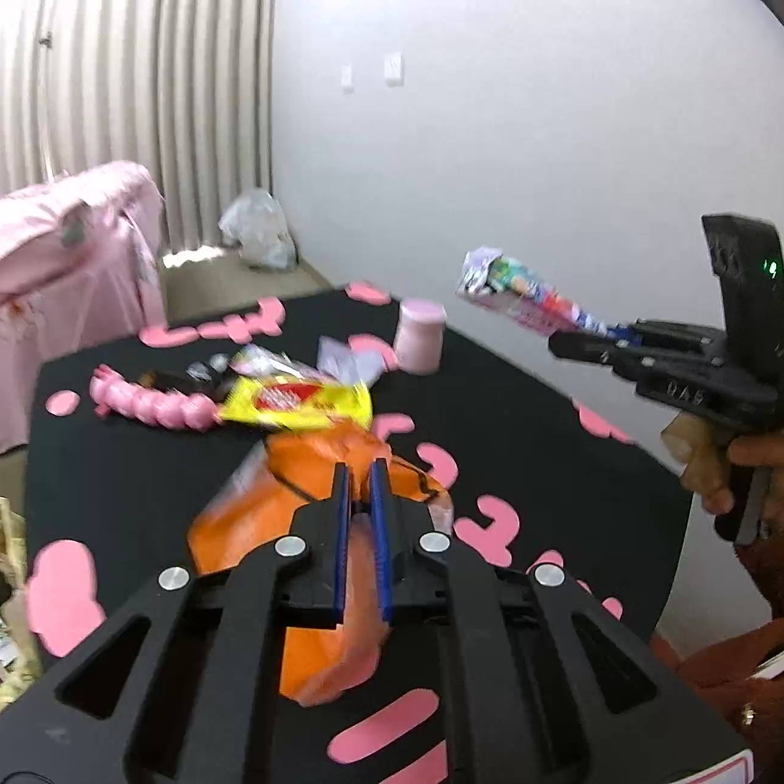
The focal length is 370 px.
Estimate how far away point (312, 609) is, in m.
0.062
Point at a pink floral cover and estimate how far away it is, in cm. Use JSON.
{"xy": [49, 273], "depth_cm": 38.3}
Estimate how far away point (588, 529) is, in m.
0.233
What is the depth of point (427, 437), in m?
0.319
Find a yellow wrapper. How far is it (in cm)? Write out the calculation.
Position in the image: (277, 401)
Endpoints: (228, 396), (372, 411)
Size in the image = √((372 − 228)² + (411 − 396)²) = 145 px
True size ≈ 12.8 cm
Depth = focal length × true size ÷ size in the image = 370 × 12.8 ÷ 145 = 32.7 cm
